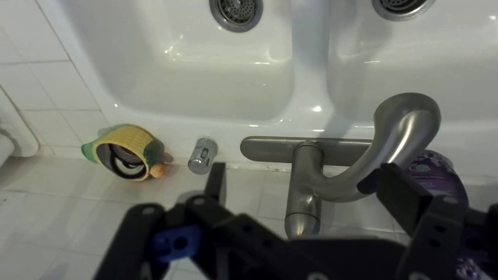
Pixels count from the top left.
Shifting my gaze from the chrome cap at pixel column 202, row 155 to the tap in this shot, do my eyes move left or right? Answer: right
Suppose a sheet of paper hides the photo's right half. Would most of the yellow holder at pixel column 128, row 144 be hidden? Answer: no
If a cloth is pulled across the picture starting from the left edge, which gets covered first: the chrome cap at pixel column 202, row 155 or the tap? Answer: the chrome cap
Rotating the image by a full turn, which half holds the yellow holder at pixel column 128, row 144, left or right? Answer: left
